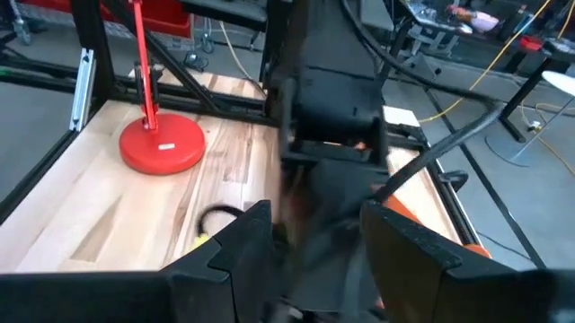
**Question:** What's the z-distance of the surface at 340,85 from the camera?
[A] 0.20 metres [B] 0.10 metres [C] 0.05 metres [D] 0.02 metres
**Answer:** A

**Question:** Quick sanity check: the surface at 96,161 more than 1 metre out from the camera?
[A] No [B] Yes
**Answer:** A

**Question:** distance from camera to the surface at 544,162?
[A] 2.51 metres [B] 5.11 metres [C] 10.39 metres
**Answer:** A

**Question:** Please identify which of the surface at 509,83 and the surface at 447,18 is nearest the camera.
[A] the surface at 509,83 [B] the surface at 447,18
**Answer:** B

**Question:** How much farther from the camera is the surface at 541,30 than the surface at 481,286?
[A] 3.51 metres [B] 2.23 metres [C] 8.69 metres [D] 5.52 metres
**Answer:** B

